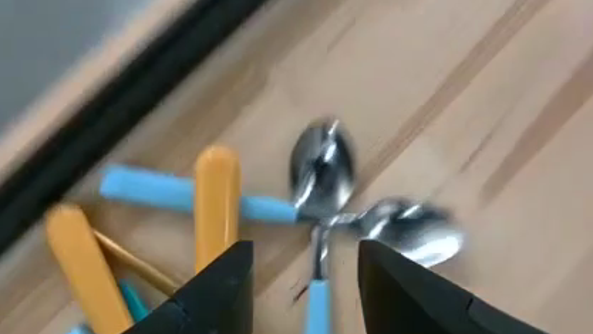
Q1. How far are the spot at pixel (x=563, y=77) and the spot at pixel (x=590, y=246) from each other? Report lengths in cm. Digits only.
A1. 7.6

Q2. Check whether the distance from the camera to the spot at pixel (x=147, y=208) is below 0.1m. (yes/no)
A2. no

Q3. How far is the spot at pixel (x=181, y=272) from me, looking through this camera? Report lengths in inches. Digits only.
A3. 7.9

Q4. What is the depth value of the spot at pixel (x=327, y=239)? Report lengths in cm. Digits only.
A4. 20.1

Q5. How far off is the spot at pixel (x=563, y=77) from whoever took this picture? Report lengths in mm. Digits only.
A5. 217

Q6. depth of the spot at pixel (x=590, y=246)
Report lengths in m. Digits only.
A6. 0.204

